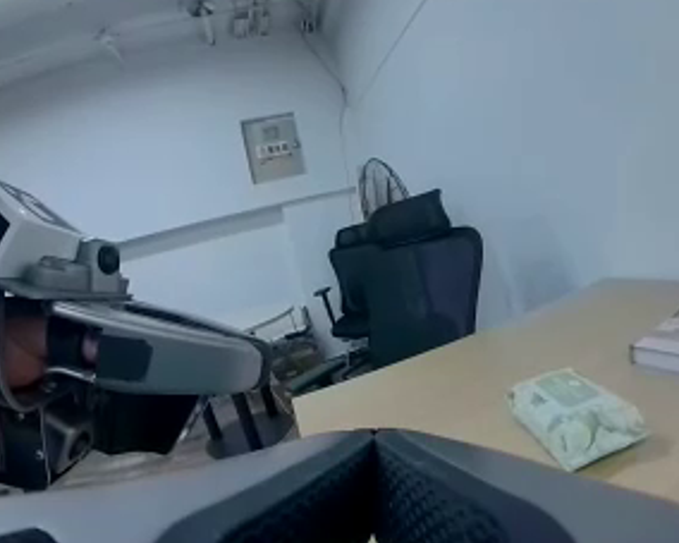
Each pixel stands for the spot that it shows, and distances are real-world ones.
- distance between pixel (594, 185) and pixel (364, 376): 0.91 metres
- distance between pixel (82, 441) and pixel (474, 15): 1.71 metres
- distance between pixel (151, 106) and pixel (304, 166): 1.42 metres
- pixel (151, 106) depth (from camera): 2.77 metres
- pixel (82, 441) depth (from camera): 0.17 metres
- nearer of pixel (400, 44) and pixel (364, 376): pixel (364, 376)
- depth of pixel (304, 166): 3.09 metres
